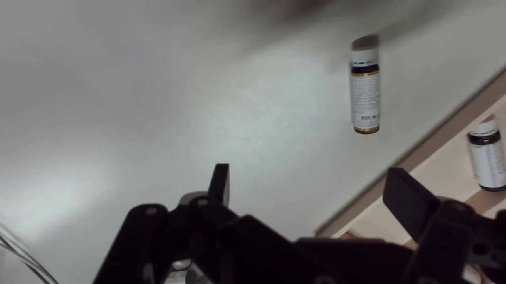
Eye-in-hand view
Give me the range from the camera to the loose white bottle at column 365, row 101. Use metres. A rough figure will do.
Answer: Approx. 0.27 metres
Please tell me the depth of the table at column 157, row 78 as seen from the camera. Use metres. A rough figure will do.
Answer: Approx. 0.30 metres
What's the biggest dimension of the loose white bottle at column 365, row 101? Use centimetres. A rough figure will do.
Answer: Approx. 9 centimetres
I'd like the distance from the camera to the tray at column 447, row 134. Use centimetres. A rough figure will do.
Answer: Approx. 28 centimetres
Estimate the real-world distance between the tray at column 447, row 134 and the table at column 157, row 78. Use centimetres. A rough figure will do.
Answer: Approx. 29 centimetres
